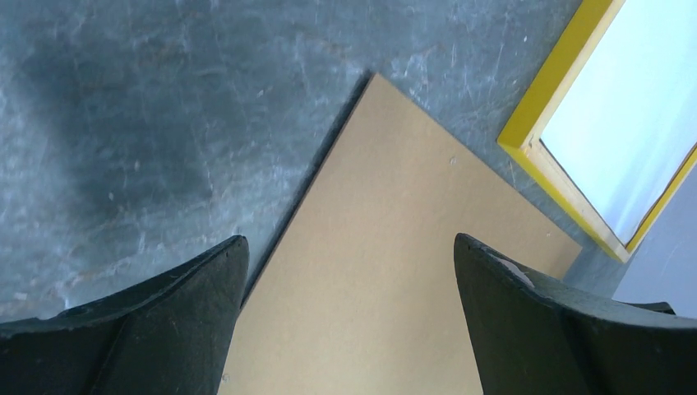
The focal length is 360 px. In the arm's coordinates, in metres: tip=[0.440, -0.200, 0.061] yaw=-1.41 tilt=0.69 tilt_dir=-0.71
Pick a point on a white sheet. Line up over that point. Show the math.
White sheet: at (620, 131)
Spot straight below the gripper: (301, 201)
Offset right in the picture ≈ 0.361 m
Offset up in the picture ≈ -0.016 m, ignoring height (the point only appears above the landing spot because of the viewpoint)
Picture right, in the arm's axes = (cos(yaw), sin(yaw)) = (cos(-1.41), sin(-1.41)) = (0.160, -0.987)
Picture up, in the arm's axes = (-sin(yaw), cos(yaw)) = (0.987, 0.160)
Move = offset right × picture right + offset up × picture up = 0.361 × (0.160, -0.987) + (-0.016) × (0.987, 0.160) = (0.042, -0.359) m
Goal = tip + move = (0.440, -0.200) + (0.042, -0.359) = (0.482, -0.559) m
Distance to move = √(0.042² + (-0.359)²) = 0.361 m
Lined up to begin with (within 0.02 m)? 0.361 ≥ 0.02, so no
